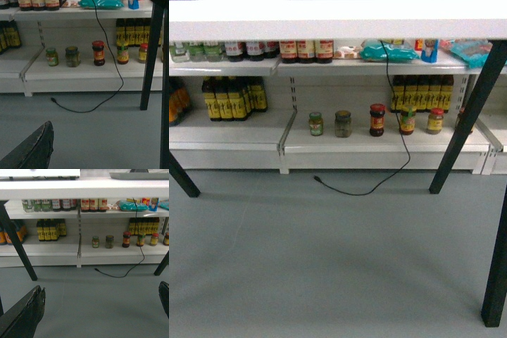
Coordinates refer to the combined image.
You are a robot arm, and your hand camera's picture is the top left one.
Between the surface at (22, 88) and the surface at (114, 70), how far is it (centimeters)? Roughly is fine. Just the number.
55
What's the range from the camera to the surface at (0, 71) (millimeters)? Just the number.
1340
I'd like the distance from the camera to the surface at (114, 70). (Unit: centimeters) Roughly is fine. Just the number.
124
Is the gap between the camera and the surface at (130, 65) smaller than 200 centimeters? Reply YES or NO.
YES
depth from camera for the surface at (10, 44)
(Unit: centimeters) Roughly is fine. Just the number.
160
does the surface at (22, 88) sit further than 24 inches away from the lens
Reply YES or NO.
YES
